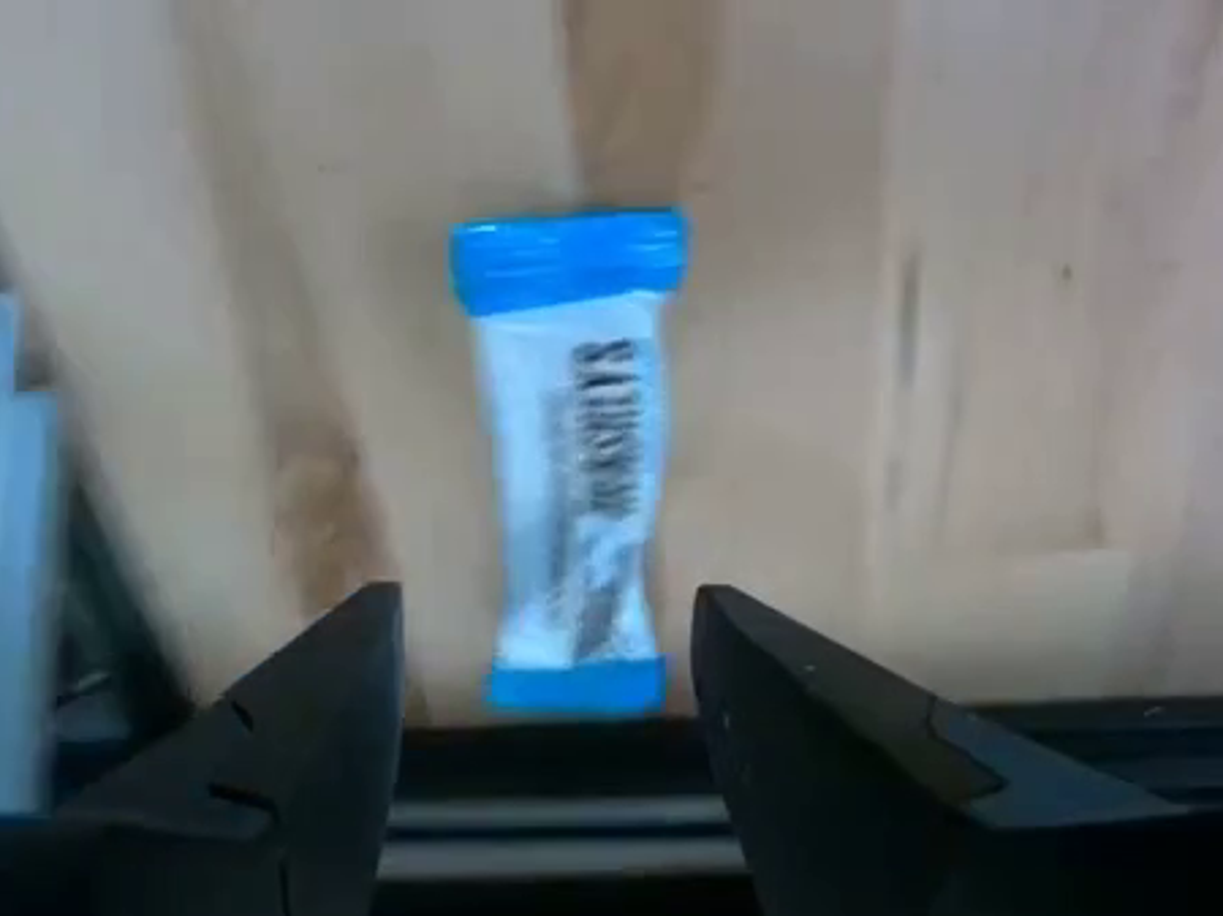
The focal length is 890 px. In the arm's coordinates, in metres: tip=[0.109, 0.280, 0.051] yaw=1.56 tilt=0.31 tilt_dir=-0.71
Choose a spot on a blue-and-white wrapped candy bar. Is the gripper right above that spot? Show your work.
Blue-and-white wrapped candy bar: pixel (569, 458)
Where the gripper would land: (604, 461)
Offset right in the image ~ -0.005 m
Offset up in the image ~ 0.000 m
Image right, in the arm's axes = (cos(yaw), sin(yaw)) = (cos(1.56), sin(1.56)) = (0.011, 1.000)
Image up, in the arm's axes = (-sin(yaw), cos(yaw)) = (-1.000, 0.011)
Move = offset right * image right + offset up * image up = -0.005 * (0.011, 1.000) + 0.000 * (-1.000, 0.011) = (0.000, -0.005) m
Goal = tip + move = (0.109, 0.280) + (0.000, -0.005) = (0.109, 0.275) m
Length of the move = sqrt(0.000**2 + (-0.005)**2) = 0.005 m
Lined up (within 0.02 m)? 0.005 < 0.02, so yes
